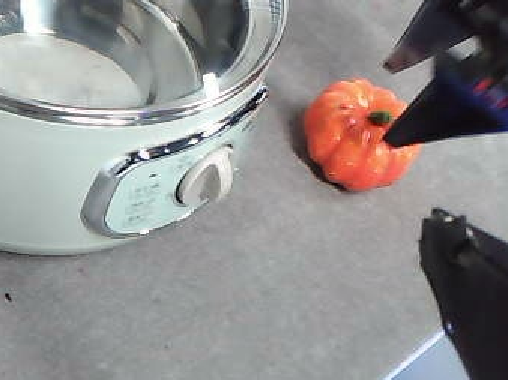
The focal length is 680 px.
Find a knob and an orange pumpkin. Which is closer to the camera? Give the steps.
Knob: at (206, 182), depth ≈ 35.7 cm
Orange pumpkin: at (350, 117), depth ≈ 48.2 cm
Compare the depths: 35.7 < 48.2
Closer to the camera: knob
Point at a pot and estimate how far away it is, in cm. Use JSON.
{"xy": [53, 17], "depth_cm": 49.7}
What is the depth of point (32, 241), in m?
0.356
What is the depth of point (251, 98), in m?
0.358
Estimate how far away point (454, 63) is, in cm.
40.8
